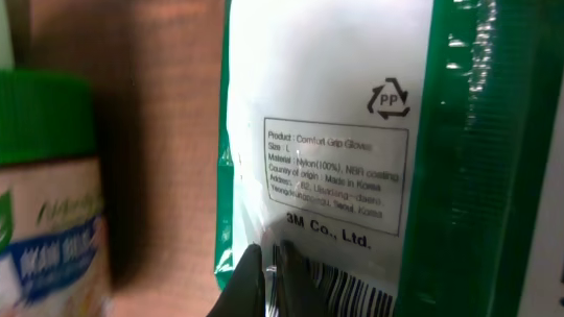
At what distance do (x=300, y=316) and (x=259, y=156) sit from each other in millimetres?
44

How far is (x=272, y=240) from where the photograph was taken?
95 millimetres

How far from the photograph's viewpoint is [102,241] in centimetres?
10.6

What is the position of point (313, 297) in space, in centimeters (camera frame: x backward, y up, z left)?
(-6.5, -2.6, -0.6)

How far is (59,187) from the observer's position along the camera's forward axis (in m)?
0.086

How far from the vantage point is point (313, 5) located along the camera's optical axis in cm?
8.4

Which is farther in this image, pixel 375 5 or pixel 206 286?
pixel 206 286

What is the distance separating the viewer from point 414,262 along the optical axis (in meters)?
0.083

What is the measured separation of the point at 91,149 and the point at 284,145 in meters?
0.060

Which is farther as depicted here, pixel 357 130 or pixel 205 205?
pixel 205 205

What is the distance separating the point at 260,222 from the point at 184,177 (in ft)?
0.104

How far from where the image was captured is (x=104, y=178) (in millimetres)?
122

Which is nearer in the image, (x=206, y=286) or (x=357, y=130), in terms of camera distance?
(x=357, y=130)

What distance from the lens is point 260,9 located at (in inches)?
3.50

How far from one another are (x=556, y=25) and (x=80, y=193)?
0.119 m

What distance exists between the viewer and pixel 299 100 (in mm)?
88

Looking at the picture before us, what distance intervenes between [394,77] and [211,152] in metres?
0.057

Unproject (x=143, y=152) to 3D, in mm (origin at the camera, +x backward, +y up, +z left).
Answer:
(-114, 2, 48)

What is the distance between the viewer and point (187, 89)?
105 millimetres

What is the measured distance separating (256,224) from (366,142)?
3.8 cm

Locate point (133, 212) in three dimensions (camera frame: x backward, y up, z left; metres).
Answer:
(-0.119, -0.019, 0.053)
